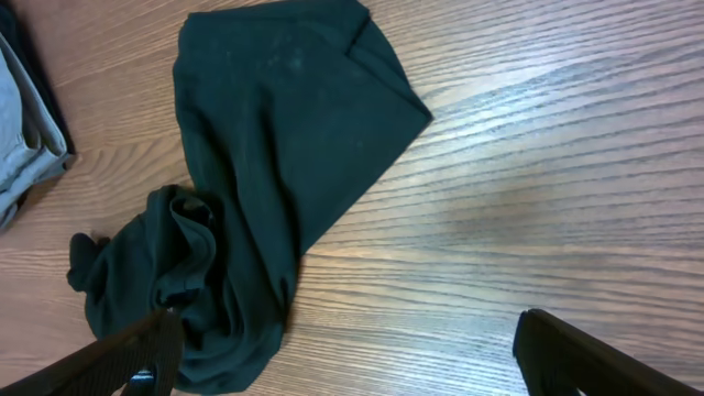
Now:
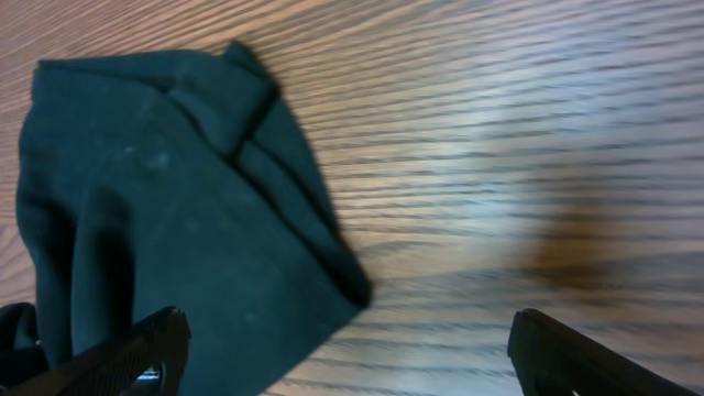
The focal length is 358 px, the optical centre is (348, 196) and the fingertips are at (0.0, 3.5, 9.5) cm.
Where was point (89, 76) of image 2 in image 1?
[229, 20]
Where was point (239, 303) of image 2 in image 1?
[352, 136]
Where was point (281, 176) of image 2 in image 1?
[376, 61]
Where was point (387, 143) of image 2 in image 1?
[434, 37]
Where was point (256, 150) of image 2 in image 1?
[359, 49]
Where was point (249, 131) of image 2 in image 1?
[354, 39]
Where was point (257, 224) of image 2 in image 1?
[365, 89]
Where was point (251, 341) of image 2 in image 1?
[360, 158]
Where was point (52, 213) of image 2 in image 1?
[198, 116]
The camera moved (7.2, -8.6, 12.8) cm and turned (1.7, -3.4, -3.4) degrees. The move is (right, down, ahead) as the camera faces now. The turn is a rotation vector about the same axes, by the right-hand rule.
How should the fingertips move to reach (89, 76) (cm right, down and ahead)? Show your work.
Same point in image 1: (229, 20)
Lens distortion: small
Corrected for the turn = (229, 20) rotated by (-1.7, 3.4, 3.4) degrees = (264, 30)
Shift in x = 264 − 89 = 175 px
Pixels from centre = 264 − 348 = -84 px
Depth = (focal length × move right − pixels from centre × move ahead) / shift = (358 × 7.2 − (-84) × 12.8) / 175 = (2577.6 − (-1075.2)) / 175 = 3652.8 / 175 = 20.9 cm
Right of the camera ≈ -15.3 cm
Down from the camera ≈ -7.1 cm
From the fingertips = (right, down, depth) − fingertips = (-15.3, -7.1, 20.9) − (0.0, 3.5, 9.5) = (-15.3, -10.6, 11.4) cm
Would the fingertips close on that exact spot? no
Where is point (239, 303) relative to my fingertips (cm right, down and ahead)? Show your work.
Same point in image 1: (352, 136)
Lens distortion: small
Corrected for the turn = (352, 136) rotated by (-1.7, 3.4, 3.4) degrees = (376, 148)
Shift in y = 148 − 303 = -155 px
Pixels from centre = 148 − 196 = -48 px
Depth = (focal length × move down − pixels from centre × move ahead) / shift = (358 × (-8.6) − (-48) × 12.8) / (-155) = (-3078.8 − (-614.4)) / (-155) = -2464.4 / (-155) = 15.9 cm
Right of the camera = (x − centre x) × depth / focal length = (239 − 348) × 15.9 / 358 = -4.8 cm
Down from the camera = (y − centre y) × depth / focal length = (303 − 196) × 15.9 / 358 = 4.8 cm
From the fingertips = (right, down, depth) − fingertips = (-4.8, 4.8, 15.9) − (0.0, 3.5, 9.5) = (-4.8, 1.3, 6.4) cm
Would the fingertips close on that exact spot? no
